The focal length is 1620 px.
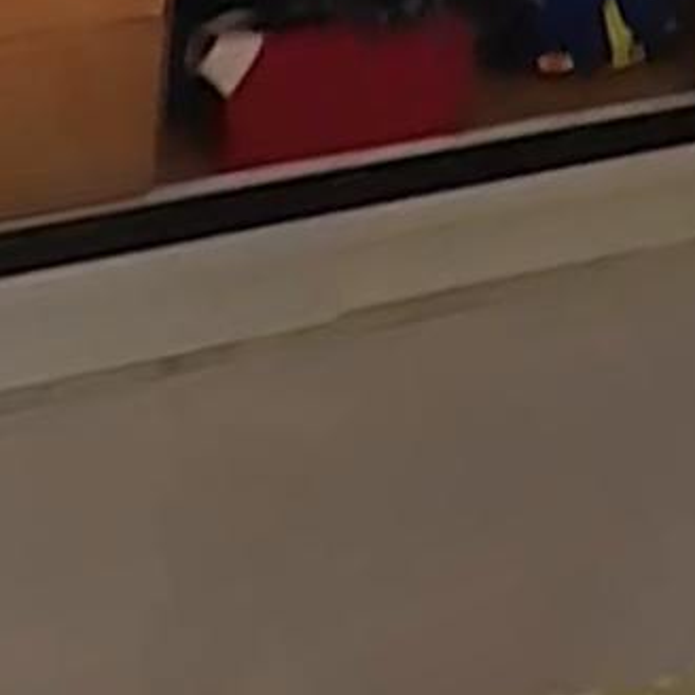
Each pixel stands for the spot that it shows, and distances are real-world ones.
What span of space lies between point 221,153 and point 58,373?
0.25m

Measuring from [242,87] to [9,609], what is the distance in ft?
1.71

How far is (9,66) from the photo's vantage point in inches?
49.39

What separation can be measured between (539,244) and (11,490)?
0.56 metres

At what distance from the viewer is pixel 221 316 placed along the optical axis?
1.48 m

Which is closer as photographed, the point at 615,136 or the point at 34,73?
the point at 34,73

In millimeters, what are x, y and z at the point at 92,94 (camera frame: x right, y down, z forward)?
(-210, -208, 1311)

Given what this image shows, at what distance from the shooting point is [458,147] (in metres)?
1.57

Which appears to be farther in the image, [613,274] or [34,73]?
[613,274]

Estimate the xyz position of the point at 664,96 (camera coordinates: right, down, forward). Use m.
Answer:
(0.326, -0.259, 1.663)

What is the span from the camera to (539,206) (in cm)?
157.9

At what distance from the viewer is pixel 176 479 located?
1500 millimetres

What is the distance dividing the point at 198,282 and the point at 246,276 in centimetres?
5.1

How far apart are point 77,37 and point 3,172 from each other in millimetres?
135

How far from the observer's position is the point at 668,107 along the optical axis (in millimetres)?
1654

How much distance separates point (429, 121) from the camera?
5.076ft

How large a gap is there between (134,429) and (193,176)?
0.24m

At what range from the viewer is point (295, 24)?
1456mm

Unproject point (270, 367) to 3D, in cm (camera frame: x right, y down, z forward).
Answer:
(-7.2, 1.8, 150.5)

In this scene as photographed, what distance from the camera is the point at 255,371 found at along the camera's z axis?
4.902 ft
